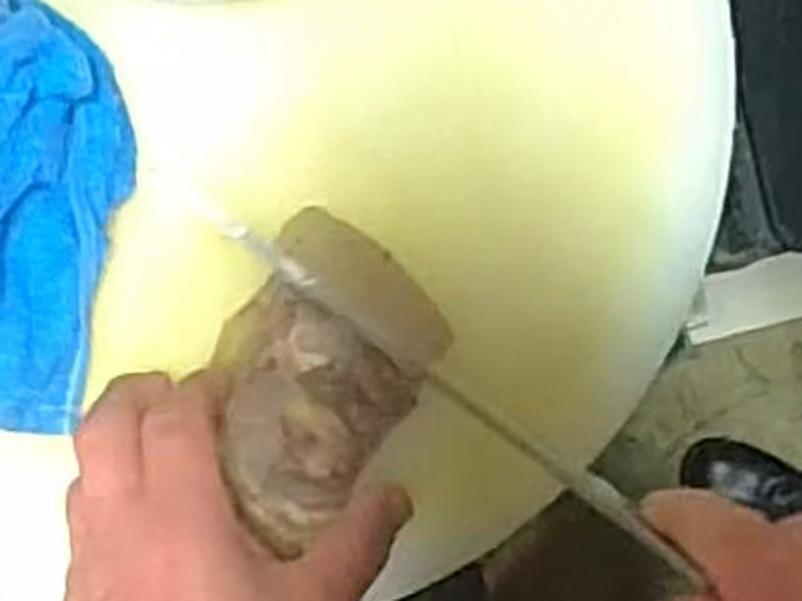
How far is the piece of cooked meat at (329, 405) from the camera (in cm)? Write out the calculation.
Edges: (407, 271), (236, 509)
True span ~ 10.8 cm
Apparent span = sqrt((407 - 236)**2 + (509 - 271)**2) = 293 px
Focal length ~ 1350 px
Distance = focal length * true span / apparent span = 1350 * 10.8 / 293 = 49.8 cm
